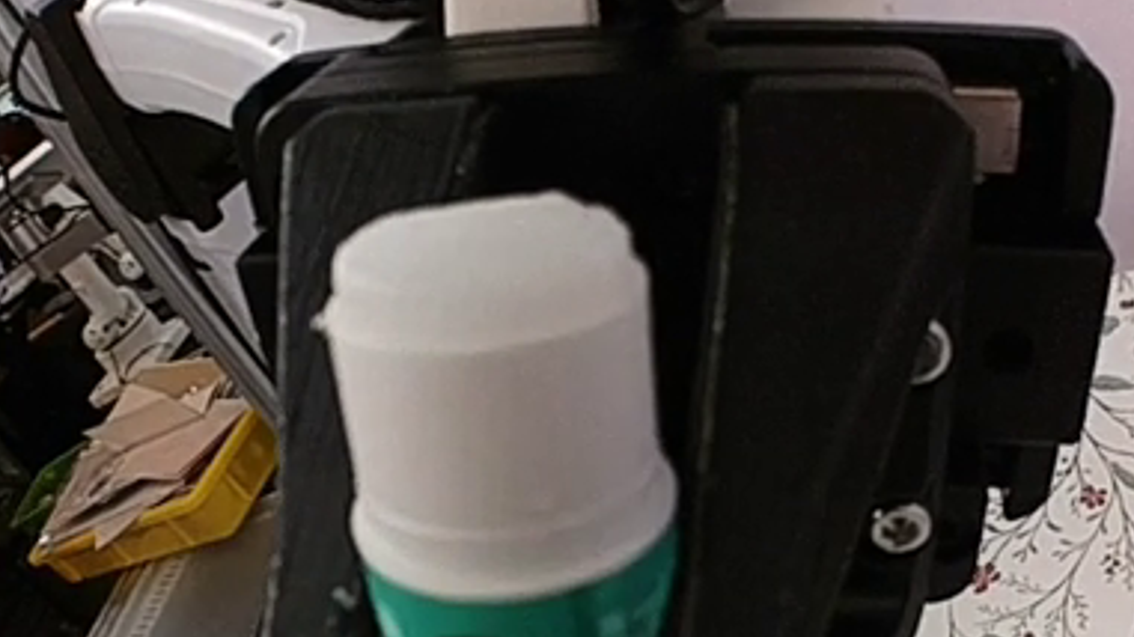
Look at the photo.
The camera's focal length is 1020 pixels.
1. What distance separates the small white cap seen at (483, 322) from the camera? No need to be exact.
5 centimeters.
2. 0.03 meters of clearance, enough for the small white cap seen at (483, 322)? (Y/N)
Y.
